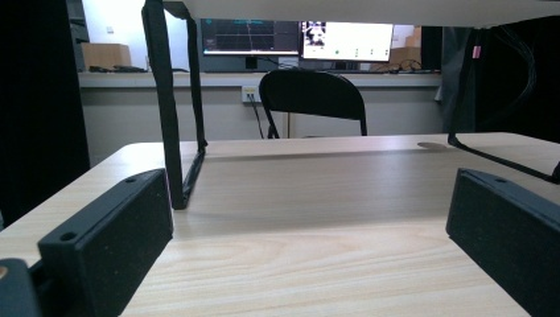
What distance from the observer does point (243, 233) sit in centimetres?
29.8

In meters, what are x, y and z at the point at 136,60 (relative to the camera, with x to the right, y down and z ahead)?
(-1.974, -1.370, 3.937)

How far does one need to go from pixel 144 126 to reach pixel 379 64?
1.54m

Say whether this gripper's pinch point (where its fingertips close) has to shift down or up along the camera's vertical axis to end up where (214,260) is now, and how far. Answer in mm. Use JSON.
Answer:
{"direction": "down", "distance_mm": 83}

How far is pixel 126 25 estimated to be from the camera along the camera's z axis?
3815 millimetres

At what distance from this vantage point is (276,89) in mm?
1174

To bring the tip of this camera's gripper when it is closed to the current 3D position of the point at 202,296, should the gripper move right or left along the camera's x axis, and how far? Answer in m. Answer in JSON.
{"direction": "left", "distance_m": 0.067}

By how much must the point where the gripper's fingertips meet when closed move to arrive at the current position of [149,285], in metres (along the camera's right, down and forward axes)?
(-0.112, 0.092, 0.111)

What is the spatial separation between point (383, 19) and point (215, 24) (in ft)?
5.05

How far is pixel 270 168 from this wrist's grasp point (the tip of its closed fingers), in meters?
0.38

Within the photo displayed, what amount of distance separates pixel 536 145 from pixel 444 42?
3.486 feet

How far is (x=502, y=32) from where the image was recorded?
1320 mm

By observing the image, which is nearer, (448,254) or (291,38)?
(448,254)

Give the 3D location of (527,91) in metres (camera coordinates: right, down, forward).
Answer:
(1.103, -0.301, 1.267)

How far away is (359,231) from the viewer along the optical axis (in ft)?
0.98

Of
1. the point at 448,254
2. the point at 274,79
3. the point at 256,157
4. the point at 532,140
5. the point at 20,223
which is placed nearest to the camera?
the point at 448,254

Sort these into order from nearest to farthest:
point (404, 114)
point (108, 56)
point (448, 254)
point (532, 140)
point (448, 254) → point (532, 140) → point (404, 114) → point (108, 56)

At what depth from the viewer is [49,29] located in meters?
1.12

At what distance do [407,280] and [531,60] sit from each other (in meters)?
1.54

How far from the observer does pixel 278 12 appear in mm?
431

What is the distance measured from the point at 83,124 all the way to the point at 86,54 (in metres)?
3.01

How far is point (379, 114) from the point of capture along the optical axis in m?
1.74

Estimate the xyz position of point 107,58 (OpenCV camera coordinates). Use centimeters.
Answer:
(-218.1, -127.5, 361.0)

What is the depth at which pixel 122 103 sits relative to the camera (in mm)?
1489

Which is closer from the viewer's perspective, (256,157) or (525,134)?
(256,157)

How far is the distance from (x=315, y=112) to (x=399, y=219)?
86.9cm

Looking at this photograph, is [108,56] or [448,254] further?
[108,56]
